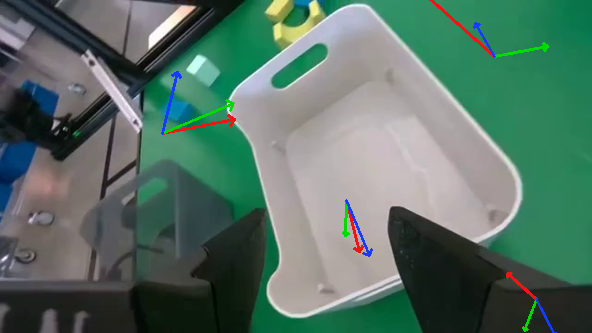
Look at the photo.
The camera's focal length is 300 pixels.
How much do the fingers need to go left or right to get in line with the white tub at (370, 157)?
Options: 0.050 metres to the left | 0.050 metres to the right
0.050 metres to the right
